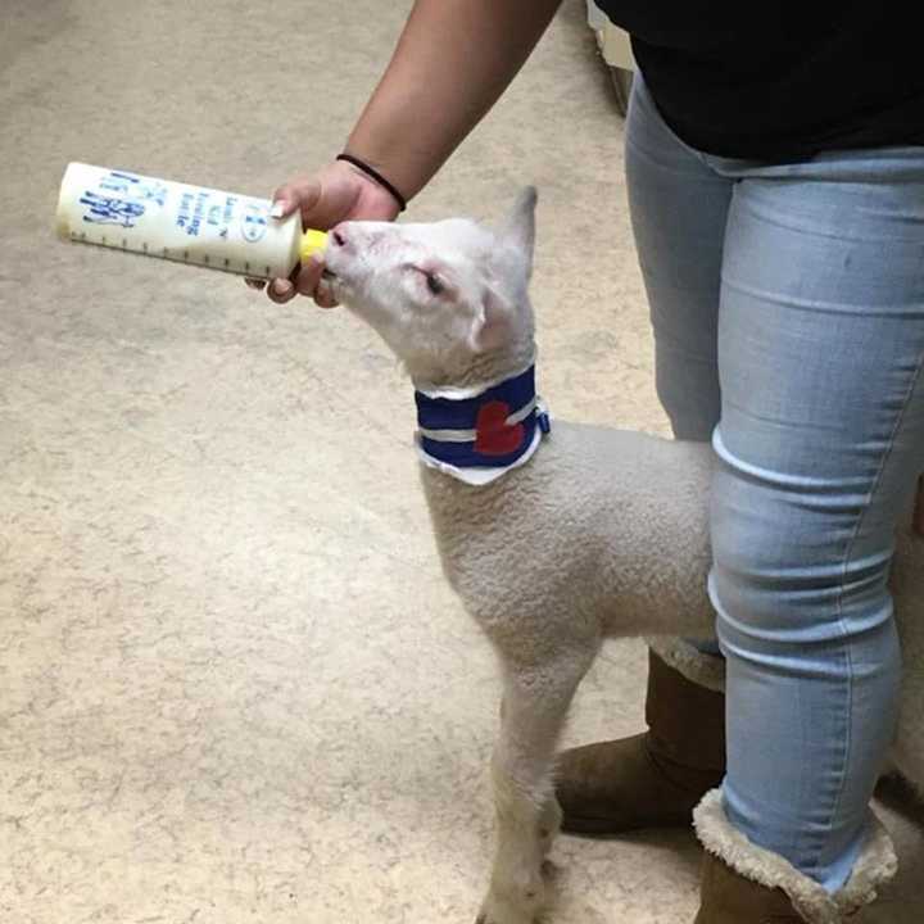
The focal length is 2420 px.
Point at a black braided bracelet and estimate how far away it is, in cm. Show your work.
Location: (375, 177)
Endpoints: (338, 154), (406, 203)
Span in the image = sqrt((406 - 338)^2 + (203 - 154)^2) = 84 px
Actual span ≈ 7.2 cm
Distance = focal length * actual span / span in the image = 2420 * 7.2 / 84 = 207.4 cm
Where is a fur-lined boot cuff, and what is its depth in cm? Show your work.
Location: (788, 874)
Endpoints: (696, 830), (875, 892)
Span in the image = sqrt((875 - 696)^2 + (892 - 830)^2) = 189 px
Actual span ≈ 15.4 cm
Distance = focal length * actual span / span in the image = 2420 * 15.4 / 189 = 197.2 cm
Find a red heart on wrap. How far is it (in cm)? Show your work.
Location: (497, 430)
Endpoints: (488, 402), (503, 454)
Span in the image = sqrt((503 - 488)^2 + (454 - 402)^2) = 54 px
Actual span ≈ 4.5 cm
Distance = focal length * actual span / span in the image = 2420 * 4.5 / 54 = 201.7 cm
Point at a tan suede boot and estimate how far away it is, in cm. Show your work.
Location: (648, 762)
Endpoints: (567, 832), (723, 696)
Span in the image = sqrt((723 - 567)^2 + (832 - 696)^2) = 207 px
Actual span ≈ 19.5 cm
Distance = focal length * actual span / span in the image = 2420 * 19.5 / 207 = 228.0 cm
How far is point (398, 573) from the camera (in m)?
2.62
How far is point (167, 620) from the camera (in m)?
2.55
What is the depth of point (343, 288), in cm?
196.3
